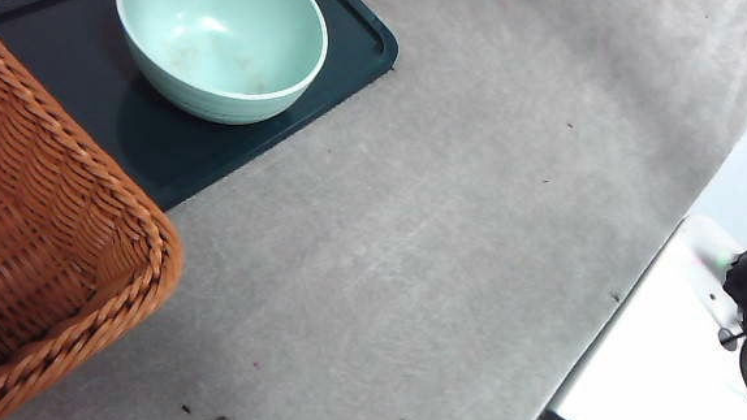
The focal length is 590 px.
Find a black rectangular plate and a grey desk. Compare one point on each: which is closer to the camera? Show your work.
Black rectangular plate: pixel (352, 40), depth ≈ 45.7 cm
Grey desk: pixel (392, 263), depth ≈ 39.4 cm
Depths: 39.4 < 45.7
Answer: grey desk
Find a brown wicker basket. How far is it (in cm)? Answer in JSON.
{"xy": [39, 237], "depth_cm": 30.9}
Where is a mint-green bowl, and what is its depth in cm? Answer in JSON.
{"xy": [223, 48], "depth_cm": 40.5}
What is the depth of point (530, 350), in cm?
40.7
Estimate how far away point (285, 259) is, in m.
0.366
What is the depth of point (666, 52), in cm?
61.9
